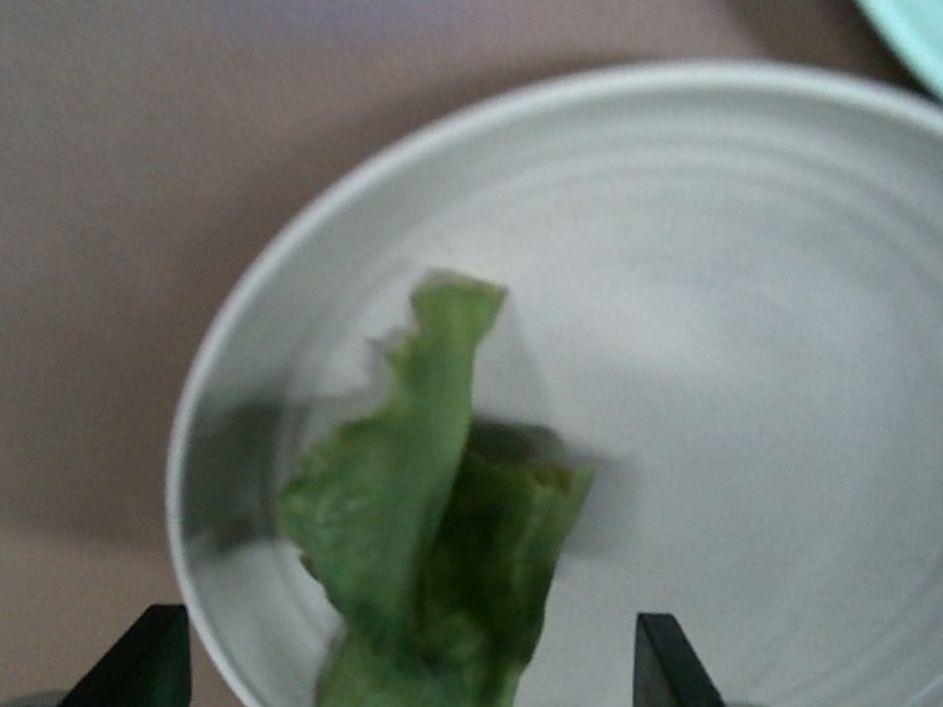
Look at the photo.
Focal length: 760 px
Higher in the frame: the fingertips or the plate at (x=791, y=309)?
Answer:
the plate at (x=791, y=309)
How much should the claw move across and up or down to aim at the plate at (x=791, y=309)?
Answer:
3.0 in right, 2.9 in up
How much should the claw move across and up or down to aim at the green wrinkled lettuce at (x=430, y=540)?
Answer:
0.2 in right, 1.1 in up
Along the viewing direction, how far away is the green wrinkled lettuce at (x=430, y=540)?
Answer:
6.0 in
